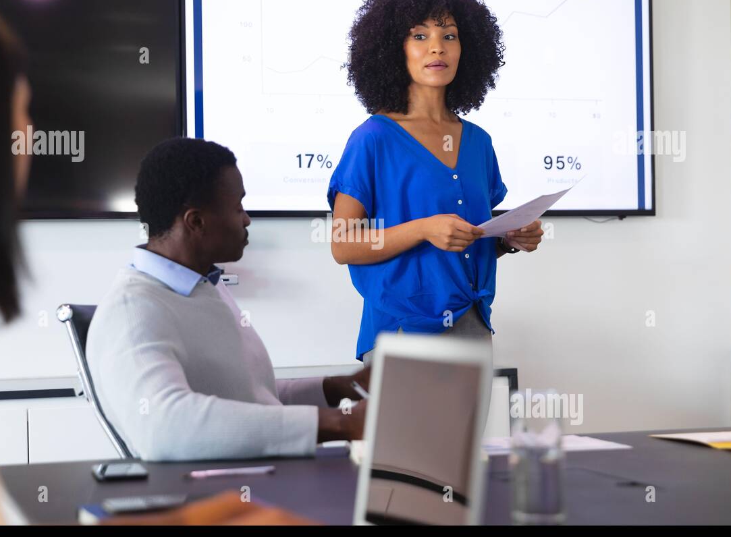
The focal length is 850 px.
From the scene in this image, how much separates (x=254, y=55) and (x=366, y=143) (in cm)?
114

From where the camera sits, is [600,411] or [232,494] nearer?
[232,494]

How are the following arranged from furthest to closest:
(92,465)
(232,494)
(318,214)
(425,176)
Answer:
(318,214), (425,176), (92,465), (232,494)

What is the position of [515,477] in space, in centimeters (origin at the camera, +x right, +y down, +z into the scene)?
(16, 22, 89)

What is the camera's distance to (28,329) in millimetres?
2820

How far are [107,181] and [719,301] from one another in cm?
246

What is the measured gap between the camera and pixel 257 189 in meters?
2.99

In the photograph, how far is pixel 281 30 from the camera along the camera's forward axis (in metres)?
3.00

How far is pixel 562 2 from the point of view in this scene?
10.9 ft

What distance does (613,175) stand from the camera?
132 inches

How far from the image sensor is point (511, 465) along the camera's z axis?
1.03 m

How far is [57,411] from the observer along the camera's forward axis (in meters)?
2.55

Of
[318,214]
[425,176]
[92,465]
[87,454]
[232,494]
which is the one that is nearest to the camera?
[232,494]

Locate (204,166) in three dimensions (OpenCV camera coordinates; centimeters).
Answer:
(-30, -19, 157)

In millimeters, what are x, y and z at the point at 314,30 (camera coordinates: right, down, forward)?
(-184, -855, 3038)

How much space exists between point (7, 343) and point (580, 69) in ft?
7.67

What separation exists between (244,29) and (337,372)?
125cm

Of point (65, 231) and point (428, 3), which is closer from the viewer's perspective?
point (428, 3)

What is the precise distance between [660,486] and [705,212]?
267 cm

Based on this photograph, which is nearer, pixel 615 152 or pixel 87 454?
pixel 87 454

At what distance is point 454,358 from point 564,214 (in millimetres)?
2705

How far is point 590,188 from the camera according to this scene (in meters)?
3.33

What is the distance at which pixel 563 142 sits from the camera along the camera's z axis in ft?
10.8
